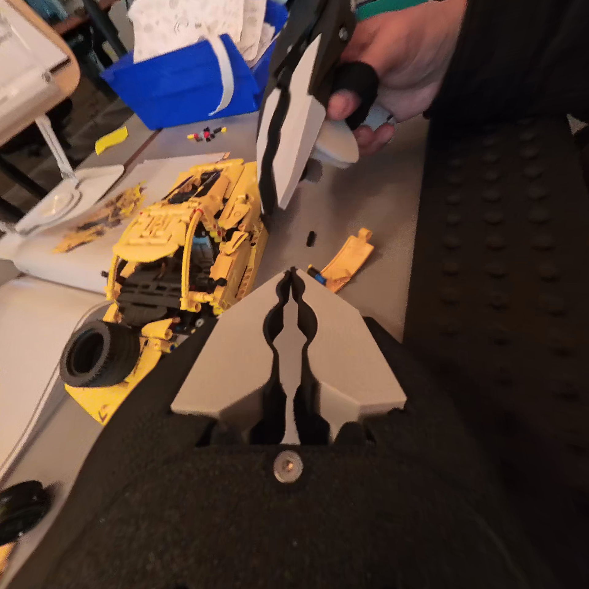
Query: is the curved yellow panel at (x=348, y=259) behind the booklet at (x=95, y=223) depth-wise
Result: no
Query: is the blue bin at (x=178, y=83) behind point (x=440, y=105) depth-wise
Result: yes
Query: is point (x=55, y=164) behind point (x=194, y=191) depth-wise
Result: yes
Query: is point (x=32, y=173) behind the grey table at (x=367, y=206) depth-wise
Result: yes
Query: is point (x=283, y=387) behind the small black pin at (x=311, y=238) depth-wise
Result: no
Query: is point (x=171, y=120) behind point (x=118, y=417) depth-wise
Result: yes
Query: Based on this photo, what's the distance between the blue bin at (x=178, y=83) and the grey table at (x=367, y=206), in millimetres? Leave out the unit.
Result: 413
